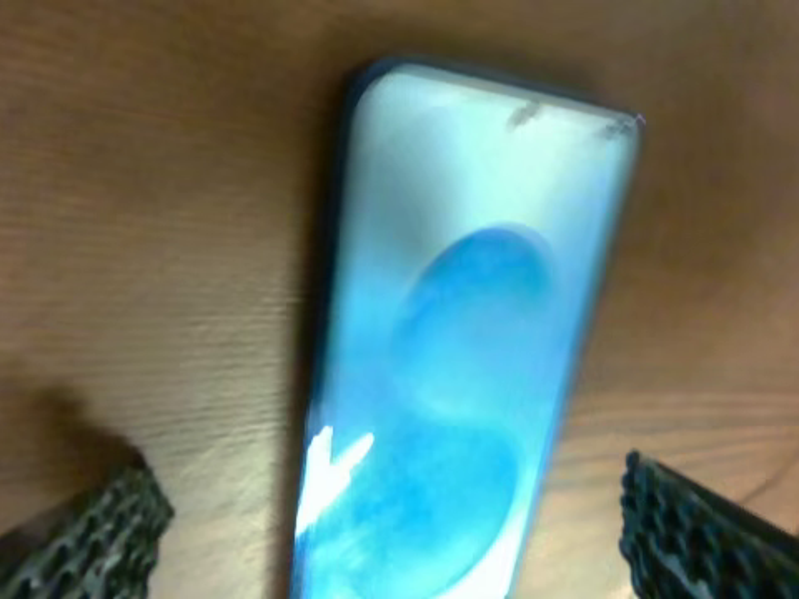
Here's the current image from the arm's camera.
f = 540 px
<question>Operator question: how far should I jog the arm left/right and up/down to center on the phone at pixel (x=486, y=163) in metres?</question>
<answer>Shift it 0.019 m right and 0.050 m up.</answer>
<question>If the end effector travels 0.07 m straight along where it's pointed, does it stop short of the phone?</question>
<answer>No</answer>
